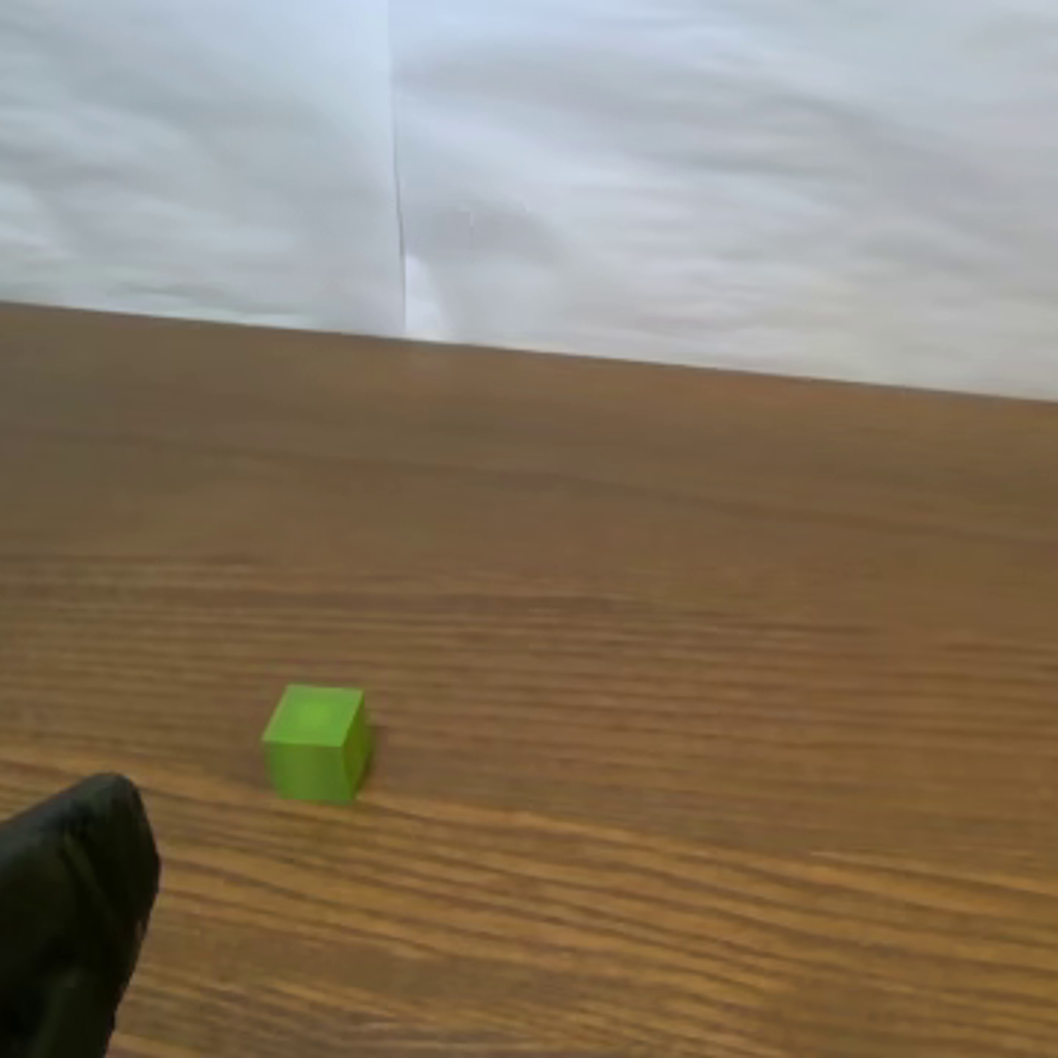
Prompt: Exceeds 1.9 in in width: the green cube located at <318, 745>? Reply YES or NO.
Response: NO

Prompt: Find the depth of the green cube located at <318, 745>. Answer in inches.
Response: 12.0

